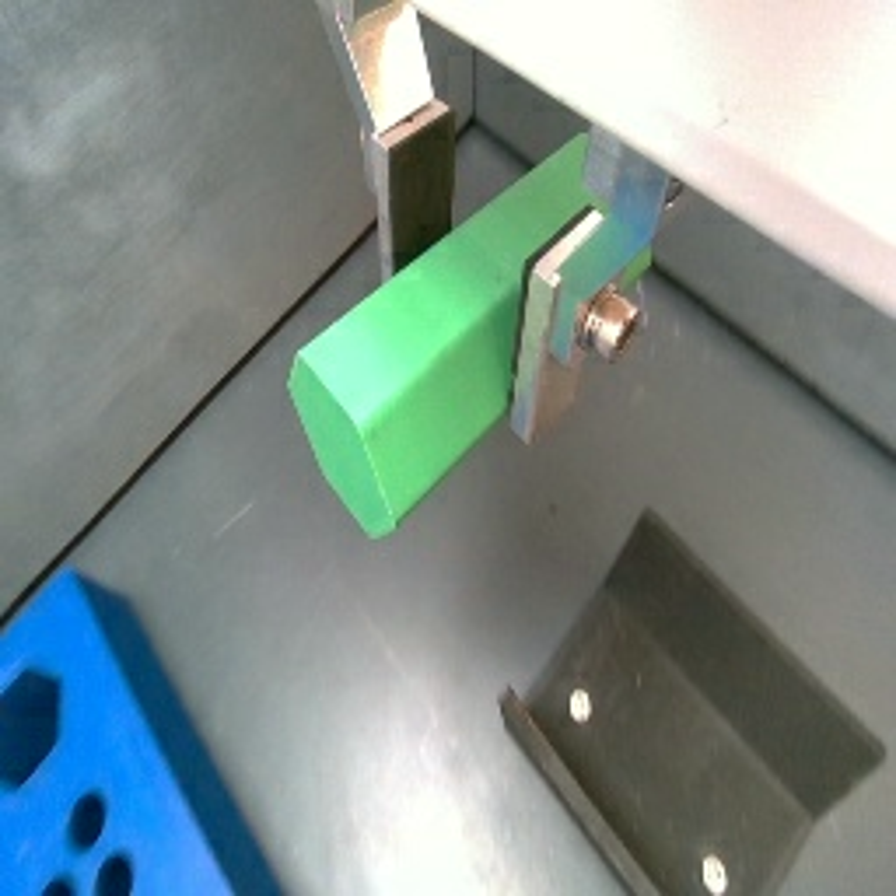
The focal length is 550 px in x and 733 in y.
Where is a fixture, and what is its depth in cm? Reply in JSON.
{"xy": [684, 719], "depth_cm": 26.4}
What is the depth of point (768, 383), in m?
0.324
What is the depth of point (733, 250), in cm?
32.5
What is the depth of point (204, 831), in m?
0.241
